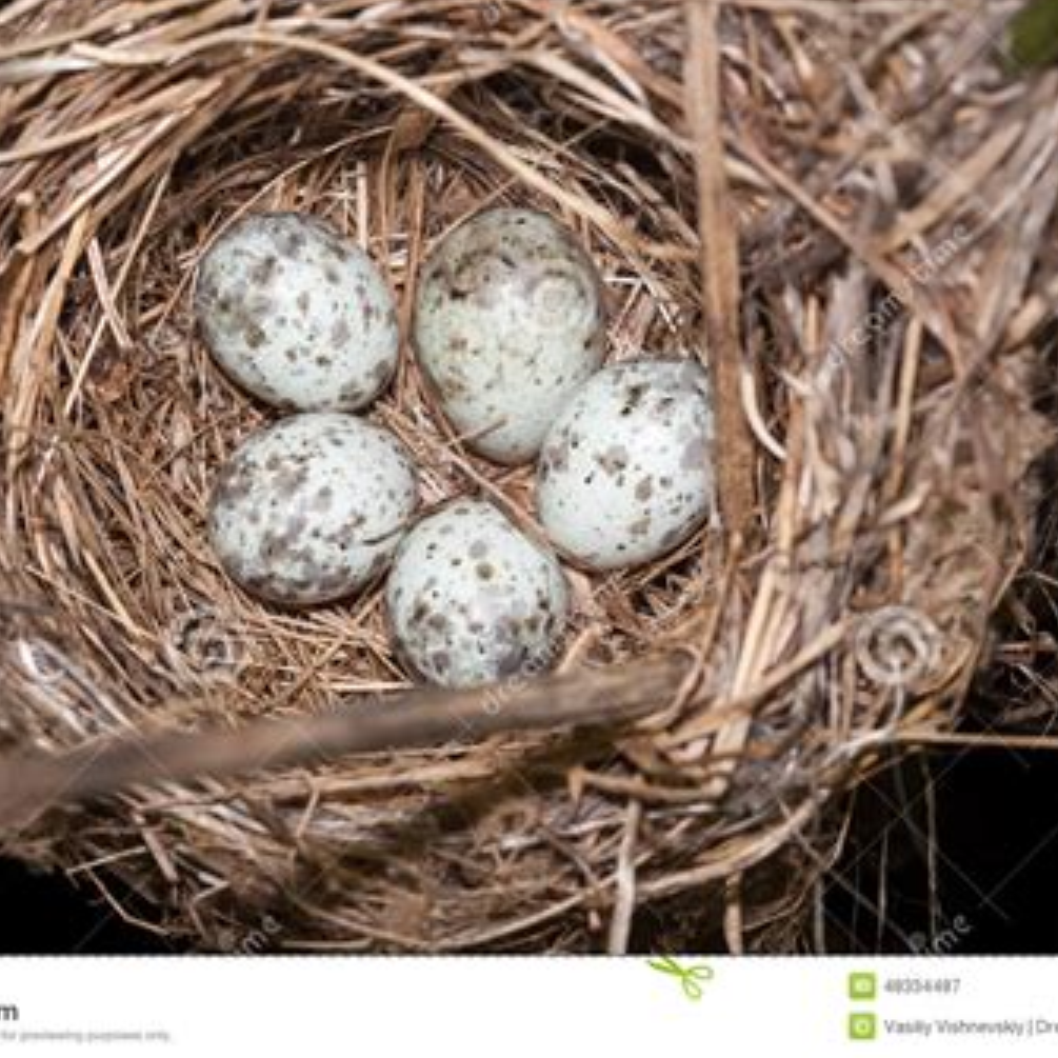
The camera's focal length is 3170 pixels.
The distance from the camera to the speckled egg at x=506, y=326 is 11 in.
